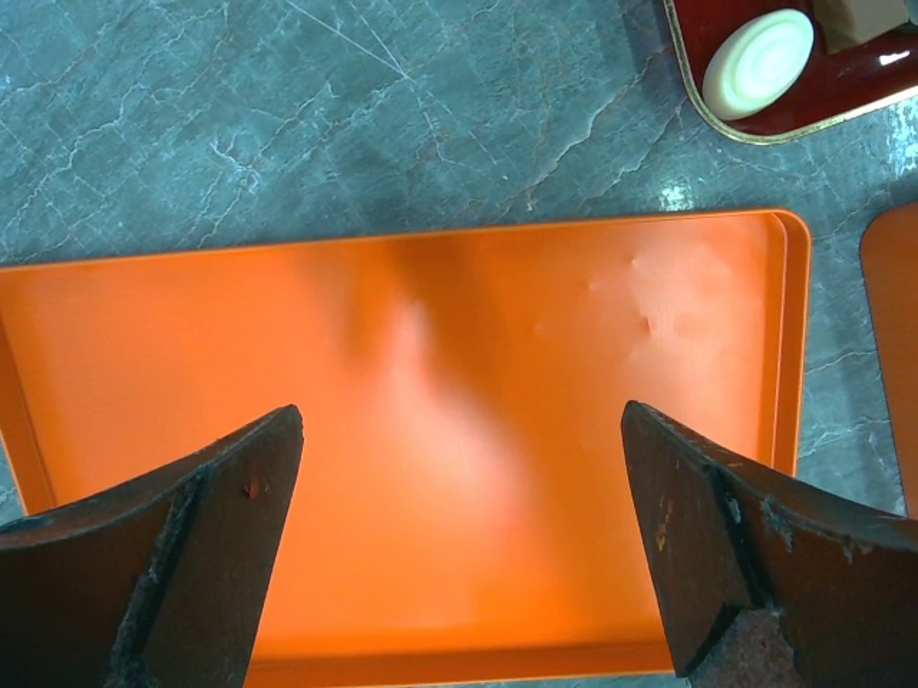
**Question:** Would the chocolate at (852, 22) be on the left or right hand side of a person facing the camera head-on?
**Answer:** left

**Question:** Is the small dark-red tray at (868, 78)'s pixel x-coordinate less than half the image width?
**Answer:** no

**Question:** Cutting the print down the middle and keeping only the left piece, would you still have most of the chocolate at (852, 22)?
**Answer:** no

